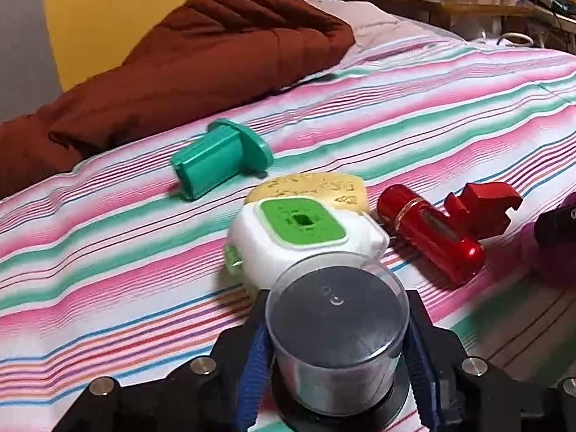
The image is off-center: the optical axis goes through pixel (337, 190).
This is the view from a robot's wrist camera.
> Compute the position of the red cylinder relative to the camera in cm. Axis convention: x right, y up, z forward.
(5.0, -1.4, 18.2)
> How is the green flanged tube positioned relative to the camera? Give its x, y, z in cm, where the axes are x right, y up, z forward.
(-8.3, 3.6, 23.9)
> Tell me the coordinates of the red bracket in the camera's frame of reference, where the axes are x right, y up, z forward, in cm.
(8.2, 0.3, 18.4)
